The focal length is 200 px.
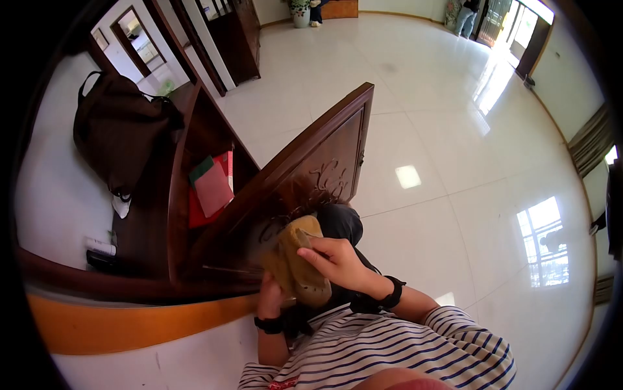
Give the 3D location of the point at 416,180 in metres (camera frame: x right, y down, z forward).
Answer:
(1.966, -0.582, 3.643)

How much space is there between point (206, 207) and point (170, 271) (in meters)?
0.507

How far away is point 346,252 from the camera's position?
0.970 ft

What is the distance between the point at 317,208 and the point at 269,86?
1812 millimetres

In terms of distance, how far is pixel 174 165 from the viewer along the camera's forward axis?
0.368 metres

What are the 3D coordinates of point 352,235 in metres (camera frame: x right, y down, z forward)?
(0.104, 0.081, 0.598)

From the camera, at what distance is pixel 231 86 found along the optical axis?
1.702 m

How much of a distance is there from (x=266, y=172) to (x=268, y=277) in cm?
19.9

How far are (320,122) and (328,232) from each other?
34.1 cm

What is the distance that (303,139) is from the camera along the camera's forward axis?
387 millimetres

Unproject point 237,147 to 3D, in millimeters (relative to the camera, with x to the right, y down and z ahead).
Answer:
(-385, -297, 871)

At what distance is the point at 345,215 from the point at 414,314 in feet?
1.203

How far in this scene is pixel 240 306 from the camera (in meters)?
0.524

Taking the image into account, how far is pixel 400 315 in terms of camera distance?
1.088ft

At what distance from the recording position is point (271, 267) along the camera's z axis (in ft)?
1.100

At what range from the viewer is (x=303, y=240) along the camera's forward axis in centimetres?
29.9

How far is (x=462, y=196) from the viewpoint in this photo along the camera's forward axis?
5.661 ft

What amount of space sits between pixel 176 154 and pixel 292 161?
290 mm
